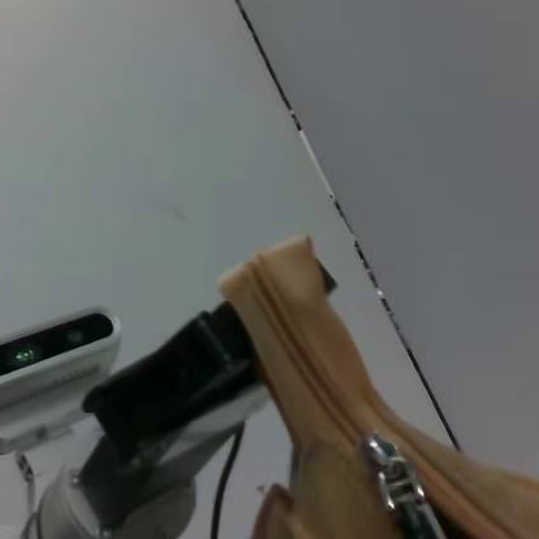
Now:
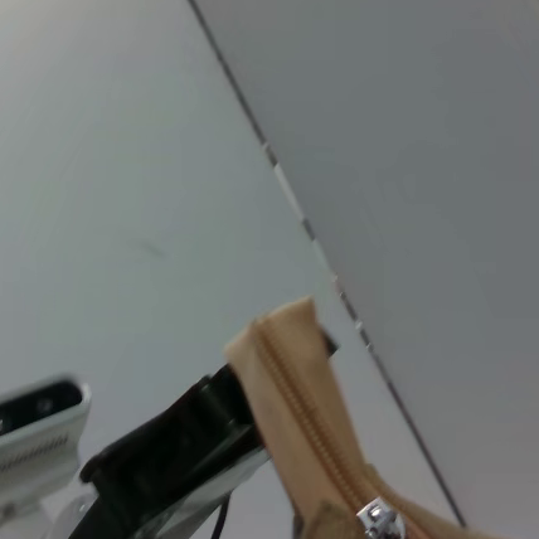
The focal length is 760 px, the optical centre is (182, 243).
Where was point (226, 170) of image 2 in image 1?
[249, 134]
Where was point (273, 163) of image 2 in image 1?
[298, 129]
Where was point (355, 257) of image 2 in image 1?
[375, 222]
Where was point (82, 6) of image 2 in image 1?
out of view
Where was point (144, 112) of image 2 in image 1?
[170, 74]
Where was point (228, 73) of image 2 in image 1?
[254, 36]
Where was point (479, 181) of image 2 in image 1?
[501, 149]
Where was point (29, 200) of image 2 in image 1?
[56, 159]
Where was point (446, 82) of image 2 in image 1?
[473, 49]
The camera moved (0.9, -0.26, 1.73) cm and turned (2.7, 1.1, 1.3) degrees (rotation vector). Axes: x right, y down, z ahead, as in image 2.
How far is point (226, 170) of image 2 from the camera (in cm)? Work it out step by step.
In image 1: (249, 134)
Lens distortion: small
Without the rotation = (249, 134) rotated by (-2.7, -1.1, -1.3) degrees = (232, 169)
Shift in x = 232 - 226 = 6 px, too small to triangulate
Depth ≈ 86.5 cm
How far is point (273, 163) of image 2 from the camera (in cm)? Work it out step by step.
In image 1: (298, 129)
Lens distortion: small
Without the rotation = (298, 129) rotated by (-2.7, -1.1, -1.3) degrees = (280, 163)
Shift in x = 280 - 273 = 7 px, too small to triangulate
Depth ≈ 87.8 cm
